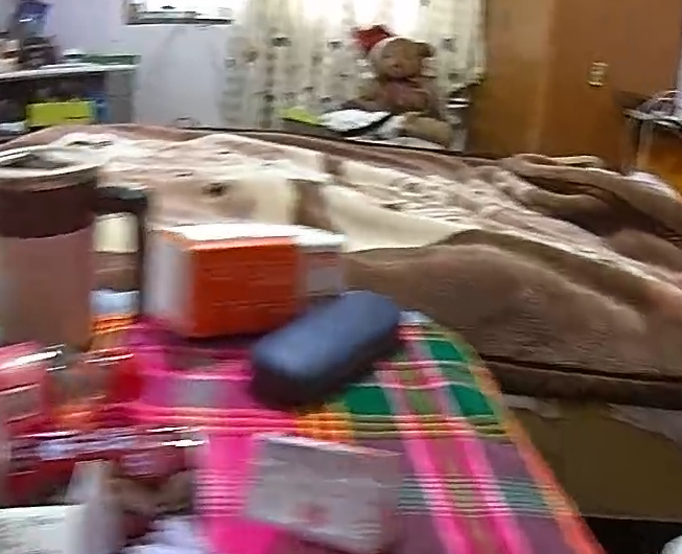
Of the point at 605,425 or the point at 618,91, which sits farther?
the point at 618,91

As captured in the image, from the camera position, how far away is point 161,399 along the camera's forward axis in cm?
36.2

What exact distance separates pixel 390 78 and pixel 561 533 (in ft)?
8.432

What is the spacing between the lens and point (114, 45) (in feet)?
8.519

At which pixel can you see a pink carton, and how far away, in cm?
[321, 491], 21.6 cm

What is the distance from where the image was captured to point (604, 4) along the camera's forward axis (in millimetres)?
1963

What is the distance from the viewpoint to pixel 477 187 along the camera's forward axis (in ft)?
5.532

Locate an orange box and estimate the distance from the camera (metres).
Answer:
(236,279), 0.434 metres

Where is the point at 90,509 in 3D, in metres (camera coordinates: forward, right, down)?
(0.197, -0.086, 0.077)

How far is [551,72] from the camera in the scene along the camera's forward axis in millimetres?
2028

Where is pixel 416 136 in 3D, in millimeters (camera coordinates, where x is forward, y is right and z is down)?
(2599, 314, -587)

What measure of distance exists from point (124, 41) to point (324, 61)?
0.850 meters

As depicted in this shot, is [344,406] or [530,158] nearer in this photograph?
[344,406]

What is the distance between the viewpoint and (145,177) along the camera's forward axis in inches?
47.89

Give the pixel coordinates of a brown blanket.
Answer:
(614, 263)

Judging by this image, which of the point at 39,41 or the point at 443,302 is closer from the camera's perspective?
the point at 443,302

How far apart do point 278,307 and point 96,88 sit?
7.397 feet

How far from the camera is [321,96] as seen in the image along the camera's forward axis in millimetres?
2731

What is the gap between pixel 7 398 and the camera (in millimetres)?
266

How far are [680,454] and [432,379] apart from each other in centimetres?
48.7

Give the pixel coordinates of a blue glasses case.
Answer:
(327, 345)

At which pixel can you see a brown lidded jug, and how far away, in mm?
[40, 253], 368 mm
